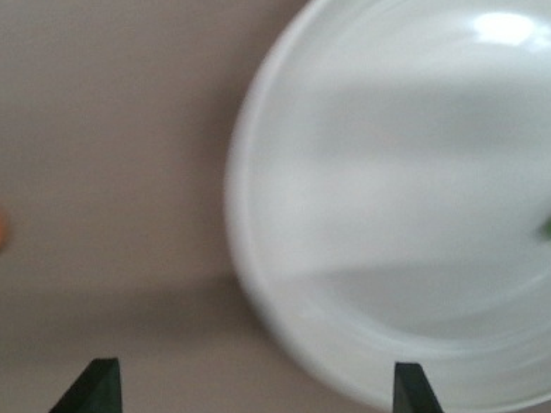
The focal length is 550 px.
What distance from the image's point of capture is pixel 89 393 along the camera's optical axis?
135mm

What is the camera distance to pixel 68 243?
0.759 feet

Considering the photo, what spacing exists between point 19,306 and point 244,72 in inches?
5.51

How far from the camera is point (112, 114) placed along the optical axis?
0.214 metres

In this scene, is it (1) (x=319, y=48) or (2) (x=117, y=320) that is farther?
(2) (x=117, y=320)

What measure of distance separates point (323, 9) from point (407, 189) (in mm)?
82

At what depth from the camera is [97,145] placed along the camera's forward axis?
21.8cm

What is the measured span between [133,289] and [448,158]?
0.144 metres

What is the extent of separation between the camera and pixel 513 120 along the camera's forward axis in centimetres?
21.4

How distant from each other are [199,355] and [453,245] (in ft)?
0.402

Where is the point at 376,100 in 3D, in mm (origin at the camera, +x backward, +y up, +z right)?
(-210, 41, 40)

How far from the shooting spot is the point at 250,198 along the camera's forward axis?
0.206 metres

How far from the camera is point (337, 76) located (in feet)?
0.672

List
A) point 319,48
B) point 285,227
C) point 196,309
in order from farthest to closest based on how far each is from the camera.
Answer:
point 196,309 → point 285,227 → point 319,48

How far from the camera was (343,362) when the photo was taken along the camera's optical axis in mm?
234

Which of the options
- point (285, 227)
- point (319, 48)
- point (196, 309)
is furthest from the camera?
point (196, 309)

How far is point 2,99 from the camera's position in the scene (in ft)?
0.694

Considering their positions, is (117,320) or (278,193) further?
(117,320)

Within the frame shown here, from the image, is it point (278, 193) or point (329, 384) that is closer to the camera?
point (278, 193)

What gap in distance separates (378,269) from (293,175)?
5.6 cm

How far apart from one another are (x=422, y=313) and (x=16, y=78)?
0.192m

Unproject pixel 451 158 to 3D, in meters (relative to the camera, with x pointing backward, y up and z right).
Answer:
(-0.219, 0.020, 0.072)

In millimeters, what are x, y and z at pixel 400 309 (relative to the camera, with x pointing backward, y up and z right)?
(-239, -45, 55)
